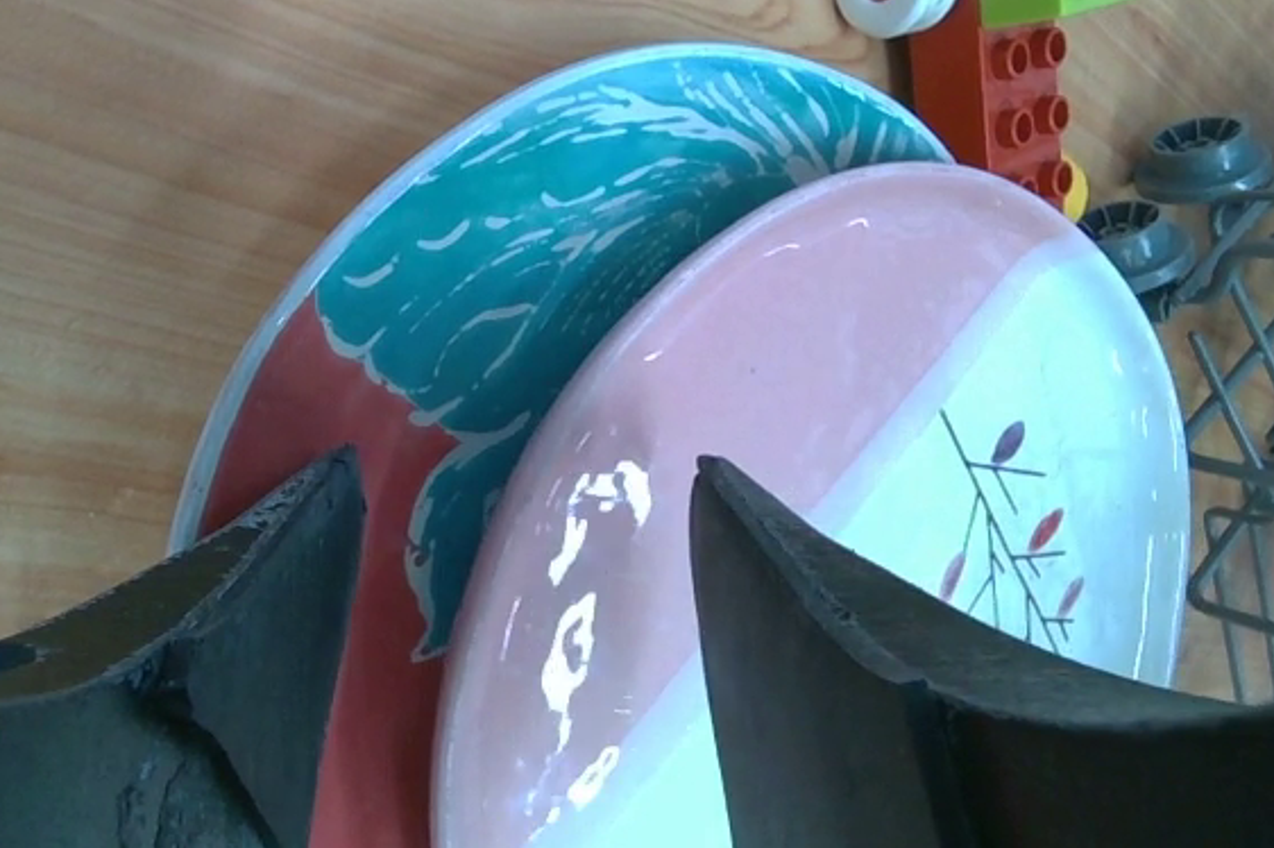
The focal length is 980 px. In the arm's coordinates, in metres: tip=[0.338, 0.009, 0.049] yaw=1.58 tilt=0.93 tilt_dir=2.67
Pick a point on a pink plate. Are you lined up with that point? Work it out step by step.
Pink plate: pixel (892, 348)
Where the gripper would land, going straight down: (523, 472)
Gap right in the image ≈ 0.081 m
Gap up in the image ≈ 0.016 m
Image right, in the arm's axes = (cos(yaw), sin(yaw)) = (cos(1.58), sin(1.58)) = (-0.009, 1.000)
Image up, in the arm's axes = (-sin(yaw), cos(yaw)) = (-1.000, -0.009)
Move = gap right × image right + gap up × image up = 0.081 × (-0.009, 1.000) + 0.016 × (-1.000, -0.009) = (-0.017, 0.081) m
Target = tip + move = (0.338, 0.009) + (-0.017, 0.081) = (0.321, 0.090) m
Distance to move = √((-0.017)² + 0.081²) = 0.083 m
Lined up (within 0.02 m)? 0.083 ≥ 0.02, so no
